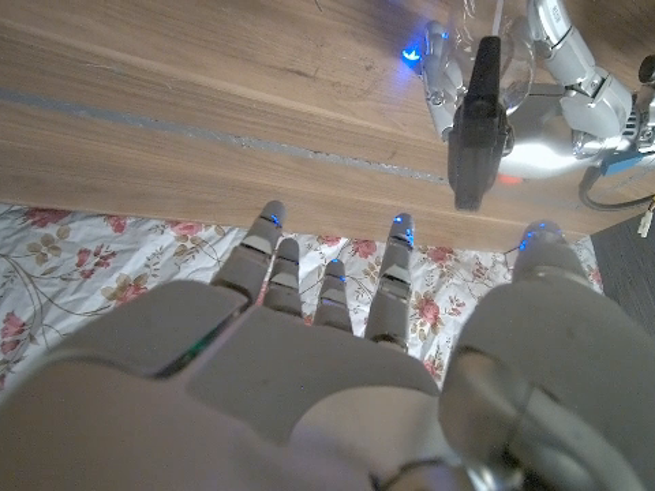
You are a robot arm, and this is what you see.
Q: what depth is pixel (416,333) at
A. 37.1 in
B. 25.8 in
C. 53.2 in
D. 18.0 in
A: B.
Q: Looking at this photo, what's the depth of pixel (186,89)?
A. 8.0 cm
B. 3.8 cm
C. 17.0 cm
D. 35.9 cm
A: D.
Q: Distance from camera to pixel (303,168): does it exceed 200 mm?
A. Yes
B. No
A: A.
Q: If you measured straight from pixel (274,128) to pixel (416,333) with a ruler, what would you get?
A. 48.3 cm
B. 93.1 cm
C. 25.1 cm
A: A.
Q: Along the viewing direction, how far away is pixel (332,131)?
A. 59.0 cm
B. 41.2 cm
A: B.
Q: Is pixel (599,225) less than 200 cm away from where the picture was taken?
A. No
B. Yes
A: B.
